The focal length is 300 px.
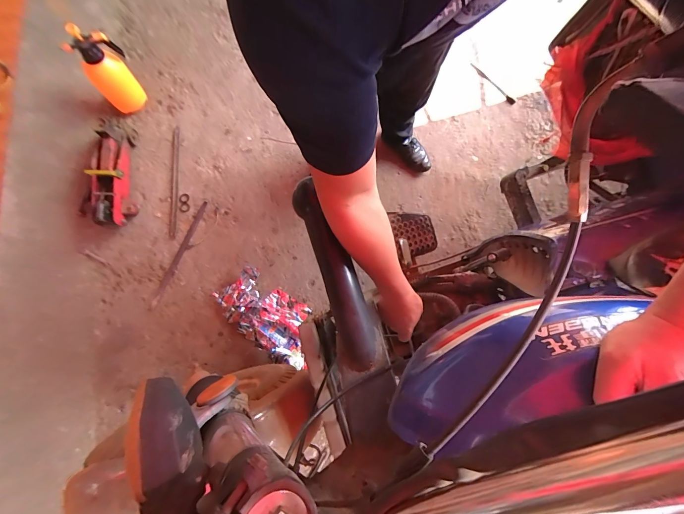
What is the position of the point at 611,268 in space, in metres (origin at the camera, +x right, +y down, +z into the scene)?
(0.503, 0.021, 0.559)

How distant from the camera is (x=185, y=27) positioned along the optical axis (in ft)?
4.681

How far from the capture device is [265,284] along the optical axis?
120.5 cm

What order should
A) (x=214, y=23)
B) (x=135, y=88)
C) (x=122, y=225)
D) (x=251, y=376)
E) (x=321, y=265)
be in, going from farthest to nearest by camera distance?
(x=214, y=23)
(x=135, y=88)
(x=122, y=225)
(x=251, y=376)
(x=321, y=265)

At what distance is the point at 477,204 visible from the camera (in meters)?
1.357

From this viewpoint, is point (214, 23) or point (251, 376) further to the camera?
point (214, 23)

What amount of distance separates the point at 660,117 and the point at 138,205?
154.1 centimetres

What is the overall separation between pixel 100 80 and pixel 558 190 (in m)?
2.005

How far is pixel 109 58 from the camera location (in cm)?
109.7

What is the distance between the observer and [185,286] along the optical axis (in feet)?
3.876

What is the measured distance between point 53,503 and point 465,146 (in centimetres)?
209.1

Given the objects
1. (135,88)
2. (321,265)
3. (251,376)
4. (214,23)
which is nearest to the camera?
(321,265)

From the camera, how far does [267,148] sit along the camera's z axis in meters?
1.318

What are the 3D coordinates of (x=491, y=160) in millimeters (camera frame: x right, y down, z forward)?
(701, -453, 1399)

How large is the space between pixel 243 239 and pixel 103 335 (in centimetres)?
60.1

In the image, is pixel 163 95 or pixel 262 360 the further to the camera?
pixel 163 95

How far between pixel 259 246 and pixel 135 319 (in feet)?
1.805

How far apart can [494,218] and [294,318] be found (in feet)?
3.250

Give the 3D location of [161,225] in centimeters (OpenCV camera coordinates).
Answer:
(-72.7, -12.7, 120.5)

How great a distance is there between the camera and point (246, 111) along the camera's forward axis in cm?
134.1

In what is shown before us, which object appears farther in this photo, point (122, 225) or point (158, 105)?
point (158, 105)

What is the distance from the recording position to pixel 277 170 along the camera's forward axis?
1.305 metres

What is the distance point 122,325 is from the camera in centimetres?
113.3
